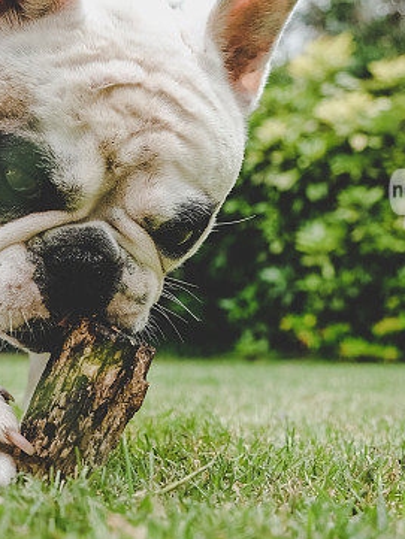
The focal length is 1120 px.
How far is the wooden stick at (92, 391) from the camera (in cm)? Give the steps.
Opposite edges: (116, 329), (45, 477)
True size: about 7.1 cm
Apparent size = sqrt((116 - 45)^2 + (477 - 329)^2) = 164 px
Depth = focal length * true size / apparent size = 1120 * 7.1 / 164 = 48.5 cm
